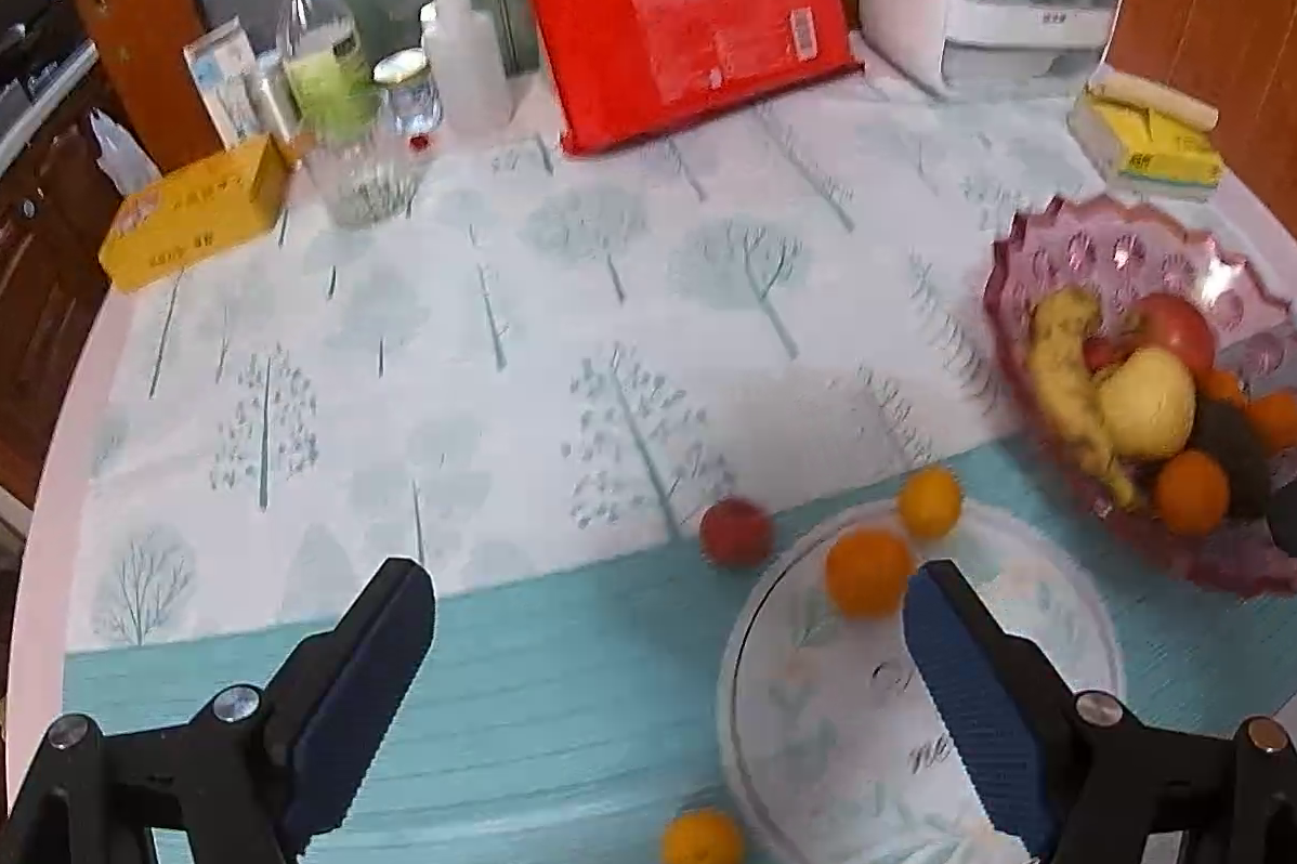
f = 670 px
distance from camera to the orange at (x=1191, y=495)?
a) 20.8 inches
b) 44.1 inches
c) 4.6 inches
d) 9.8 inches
d
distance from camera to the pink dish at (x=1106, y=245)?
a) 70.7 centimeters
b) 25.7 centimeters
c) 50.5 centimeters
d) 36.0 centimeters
d
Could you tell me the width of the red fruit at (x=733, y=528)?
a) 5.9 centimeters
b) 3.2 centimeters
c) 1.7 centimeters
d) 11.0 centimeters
b
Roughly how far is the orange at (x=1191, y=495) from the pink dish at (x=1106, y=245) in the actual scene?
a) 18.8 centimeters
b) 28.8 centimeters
a
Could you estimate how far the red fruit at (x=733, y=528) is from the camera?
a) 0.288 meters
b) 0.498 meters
a
